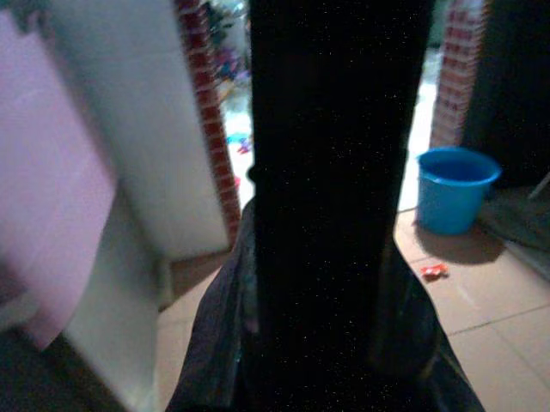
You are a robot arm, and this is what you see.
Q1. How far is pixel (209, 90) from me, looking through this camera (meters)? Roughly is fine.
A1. About 0.92m from the camera.

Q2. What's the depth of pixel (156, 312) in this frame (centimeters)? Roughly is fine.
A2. Its depth is about 101cm.

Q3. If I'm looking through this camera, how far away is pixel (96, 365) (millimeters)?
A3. I'd say 603mm.

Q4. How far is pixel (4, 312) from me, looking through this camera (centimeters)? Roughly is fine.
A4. Around 42cm.

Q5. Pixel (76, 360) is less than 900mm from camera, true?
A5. yes

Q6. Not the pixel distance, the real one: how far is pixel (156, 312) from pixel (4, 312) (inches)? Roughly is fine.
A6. I'd say 24in.

